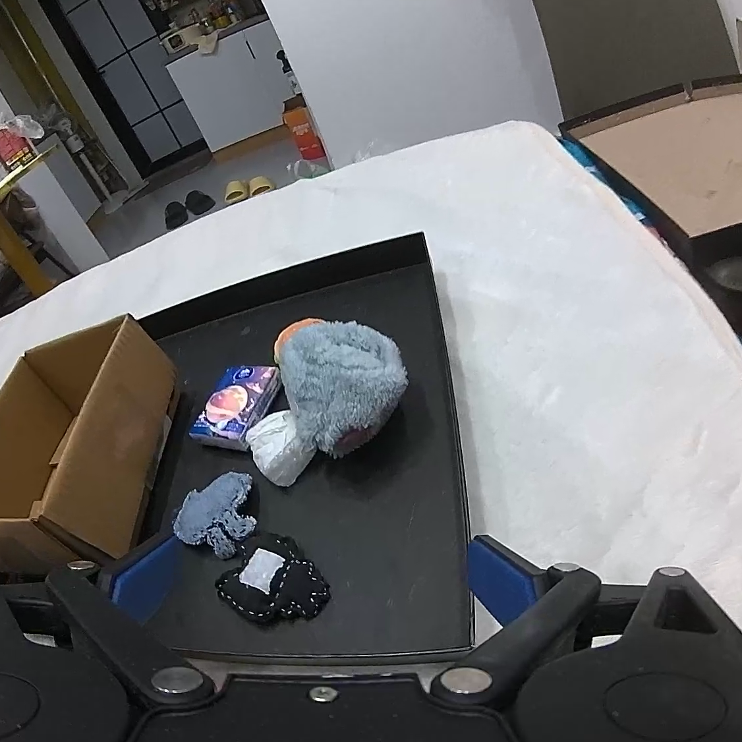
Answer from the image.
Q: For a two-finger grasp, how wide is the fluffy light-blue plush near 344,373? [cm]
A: 7.7 cm
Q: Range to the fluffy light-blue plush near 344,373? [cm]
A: 30.2 cm
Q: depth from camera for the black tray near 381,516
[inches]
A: 12.1 in
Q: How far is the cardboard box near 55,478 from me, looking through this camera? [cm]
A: 28.9 cm
